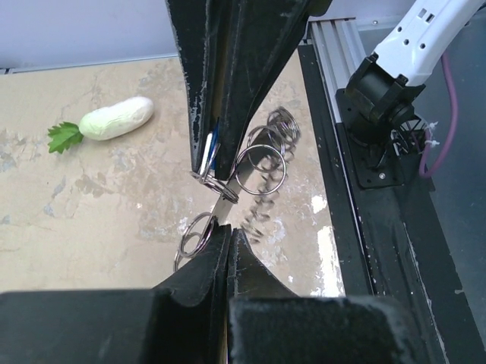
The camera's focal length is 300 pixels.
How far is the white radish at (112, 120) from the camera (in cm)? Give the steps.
Physical size: about 12.9 cm
Endpoints: (80, 132), (153, 106)
Apparent size = sqrt((153 - 80)^2 + (132 - 106)^2) = 77 px
Depth = focal length * physical size / apparent size = 300 * 12.9 / 77 = 50.3 cm
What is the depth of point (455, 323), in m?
0.369
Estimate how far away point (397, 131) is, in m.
0.487
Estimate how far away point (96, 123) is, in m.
0.492
